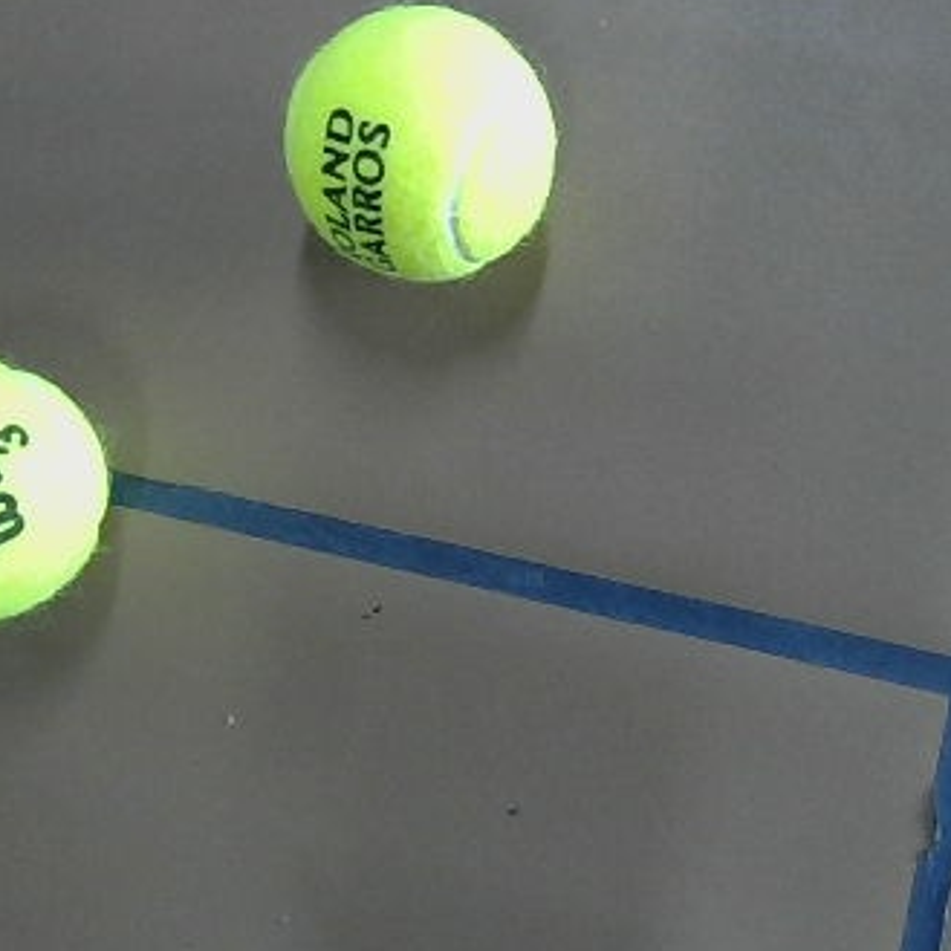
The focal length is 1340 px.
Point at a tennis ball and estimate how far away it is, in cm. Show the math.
Pixel: (414, 117)
Edges: (419, 7), (419, 278)
Size in the image = 278 - 7 = 271 px
Real size ~ 6.4 cm
Distance = focal length * real size / size in the image = 1340 * 6.4 / 271 = 31.6 cm
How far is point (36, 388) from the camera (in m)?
0.33
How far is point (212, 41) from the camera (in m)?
0.39
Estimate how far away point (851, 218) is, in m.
0.36
